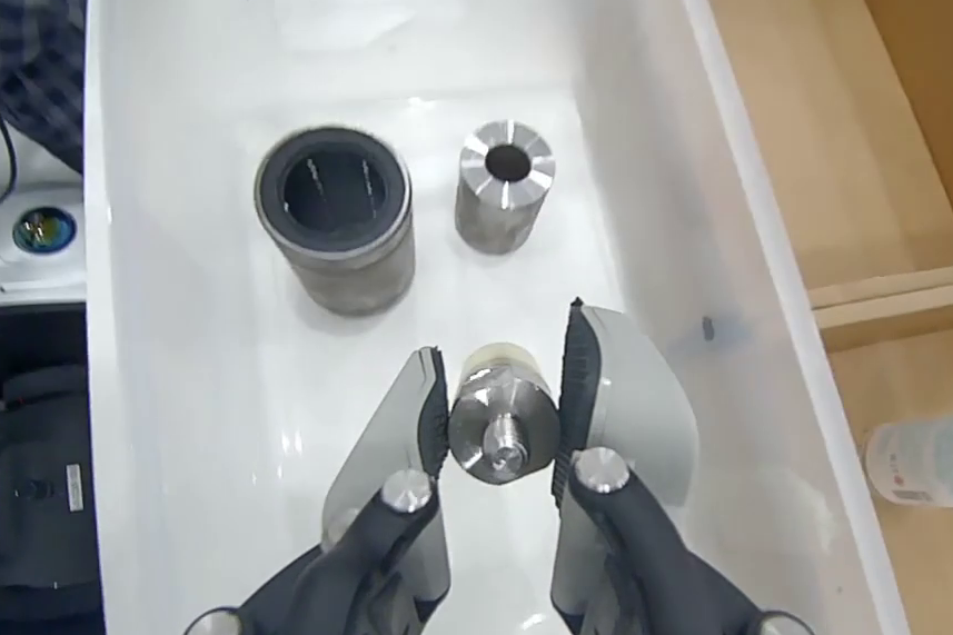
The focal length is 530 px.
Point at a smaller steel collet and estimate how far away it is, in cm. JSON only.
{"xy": [505, 187], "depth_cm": 20.7}
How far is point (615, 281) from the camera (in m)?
0.259
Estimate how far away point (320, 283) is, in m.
0.197
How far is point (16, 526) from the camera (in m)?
0.466
